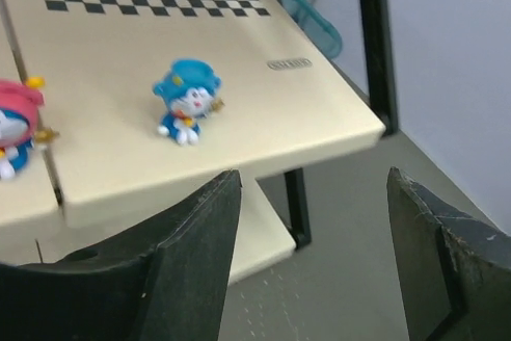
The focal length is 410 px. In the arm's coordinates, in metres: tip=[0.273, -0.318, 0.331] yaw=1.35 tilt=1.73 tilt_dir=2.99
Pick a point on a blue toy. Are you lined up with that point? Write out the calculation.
Blue toy: at (187, 99)
Where the gripper would land, going straight down: (251, 281)
Gap right in the image ≈ -0.055 m
Gap up in the image ≈ 0.074 m
Image right, in the arm's axes = (cos(yaw), sin(yaw)) = (cos(1.35), sin(1.35)) = (0.219, 0.976)
Image up, in the arm's axes = (-sin(yaw), cos(yaw)) = (-0.976, 0.219)
Move = gap right × image right + gap up × image up = -0.055 × (0.219, 0.976) + 0.074 × (-0.976, 0.219) = (-0.084, -0.037) m
Target = tip + move = (0.273, -0.318) + (-0.084, -0.037) = (0.189, -0.355) m
Length of the move = √((-0.084)² + (-0.037)²) = 0.092 m
Lined up (within 0.02 m)? 0.092 ≥ 0.02, so no
